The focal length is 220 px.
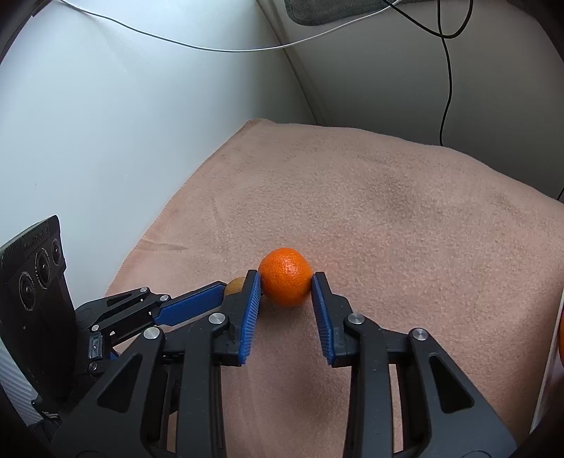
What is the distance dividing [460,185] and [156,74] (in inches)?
13.18

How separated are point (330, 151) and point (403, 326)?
0.166 meters

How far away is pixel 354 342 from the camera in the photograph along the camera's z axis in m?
0.067

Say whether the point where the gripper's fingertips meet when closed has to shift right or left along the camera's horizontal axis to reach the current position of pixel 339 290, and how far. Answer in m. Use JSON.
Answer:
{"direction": "right", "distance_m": 0.034}

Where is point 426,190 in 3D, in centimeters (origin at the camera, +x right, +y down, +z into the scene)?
(10.7, -2.4, 13.6)

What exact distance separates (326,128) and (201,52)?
0.669 feet

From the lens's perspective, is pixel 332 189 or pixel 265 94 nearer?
pixel 332 189

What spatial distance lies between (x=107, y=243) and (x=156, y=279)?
0.093m

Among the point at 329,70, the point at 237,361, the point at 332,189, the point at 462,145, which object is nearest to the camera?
the point at 237,361

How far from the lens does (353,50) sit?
0.231 m

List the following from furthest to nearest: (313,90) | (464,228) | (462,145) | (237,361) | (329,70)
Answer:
1. (313,90)
2. (329,70)
3. (462,145)
4. (464,228)
5. (237,361)

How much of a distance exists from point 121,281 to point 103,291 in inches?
1.62

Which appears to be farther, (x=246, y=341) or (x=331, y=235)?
(x=331, y=235)

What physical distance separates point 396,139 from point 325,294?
0.541 ft

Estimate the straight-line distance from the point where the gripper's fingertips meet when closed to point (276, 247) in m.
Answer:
0.042

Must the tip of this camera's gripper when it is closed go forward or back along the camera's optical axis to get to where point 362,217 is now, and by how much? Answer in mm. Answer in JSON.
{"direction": "forward", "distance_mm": 21}

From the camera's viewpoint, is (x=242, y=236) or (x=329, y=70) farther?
(x=329, y=70)

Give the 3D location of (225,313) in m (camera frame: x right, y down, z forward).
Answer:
(-0.024, 0.038, 0.083)

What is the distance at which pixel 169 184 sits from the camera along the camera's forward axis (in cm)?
25.8

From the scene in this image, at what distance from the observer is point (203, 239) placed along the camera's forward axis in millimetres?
207

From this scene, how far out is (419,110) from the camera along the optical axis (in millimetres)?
241

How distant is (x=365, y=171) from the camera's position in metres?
0.171

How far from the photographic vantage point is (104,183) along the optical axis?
0.189m

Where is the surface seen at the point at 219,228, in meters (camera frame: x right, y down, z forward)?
(-0.063, 0.005, 0.207)

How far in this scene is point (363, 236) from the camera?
14.2cm

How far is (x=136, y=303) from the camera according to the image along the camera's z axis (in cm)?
12.2

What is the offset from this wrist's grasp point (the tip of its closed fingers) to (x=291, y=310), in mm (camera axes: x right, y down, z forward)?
(4, 22, 7)
